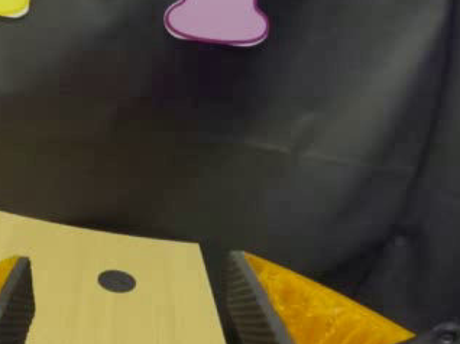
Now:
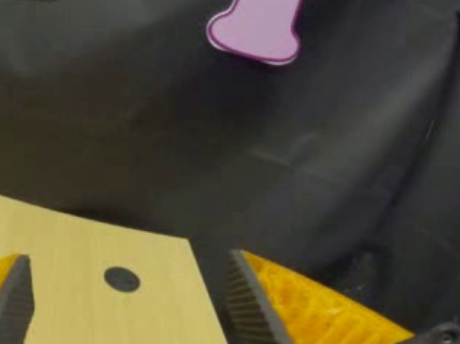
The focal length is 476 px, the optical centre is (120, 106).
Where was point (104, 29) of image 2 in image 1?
[69, 37]
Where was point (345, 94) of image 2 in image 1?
[334, 67]
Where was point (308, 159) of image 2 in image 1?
[312, 141]
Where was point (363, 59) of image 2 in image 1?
[345, 29]
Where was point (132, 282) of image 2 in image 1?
[127, 284]
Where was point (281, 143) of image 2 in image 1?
[277, 127]
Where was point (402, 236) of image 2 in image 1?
[437, 211]
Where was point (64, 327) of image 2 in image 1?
[63, 329]
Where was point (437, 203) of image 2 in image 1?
out of view
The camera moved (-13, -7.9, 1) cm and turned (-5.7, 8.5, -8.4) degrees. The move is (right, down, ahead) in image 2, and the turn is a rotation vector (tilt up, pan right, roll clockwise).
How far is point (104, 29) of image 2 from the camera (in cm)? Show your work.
In image 1: (69, 37)
Lens distortion: too large to triangulate
Depth ~ 67.7 cm
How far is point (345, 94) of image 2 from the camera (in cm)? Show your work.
In image 1: (334, 67)
Lens distortion: too large to triangulate
Depth ~ 74.6 cm
